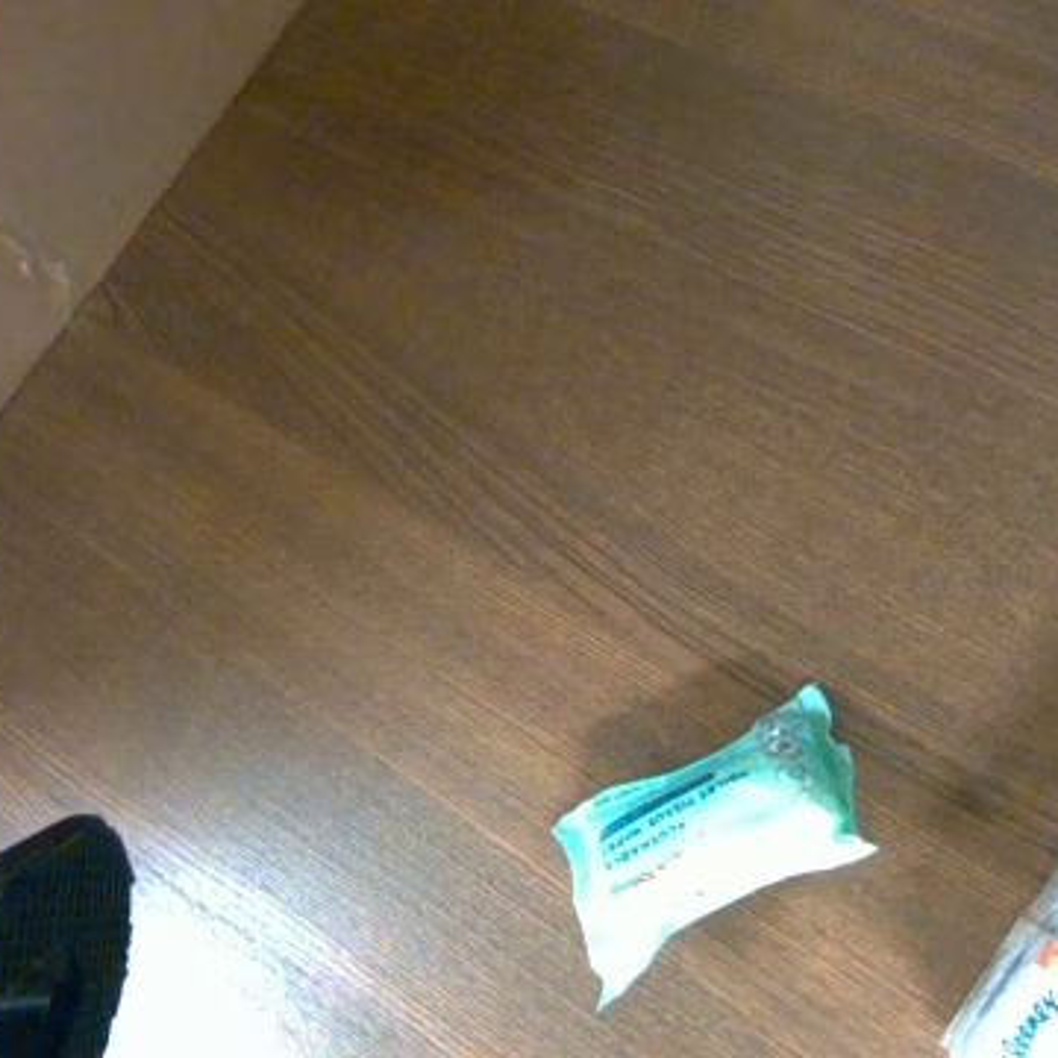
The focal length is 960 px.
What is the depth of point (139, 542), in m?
0.470
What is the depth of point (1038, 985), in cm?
29.8
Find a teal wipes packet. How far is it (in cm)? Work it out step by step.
Pixel: (683, 839)
Edge pixels: (576, 913), (853, 771)
Apparent span = sqrt((853 - 576)**2 + (913 - 771)**2) = 311 px
True span ~ 11.4 cm
Distance = focal length * true span / apparent span = 960 * 11.4 / 311 = 35.2 cm
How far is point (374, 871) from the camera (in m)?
0.403
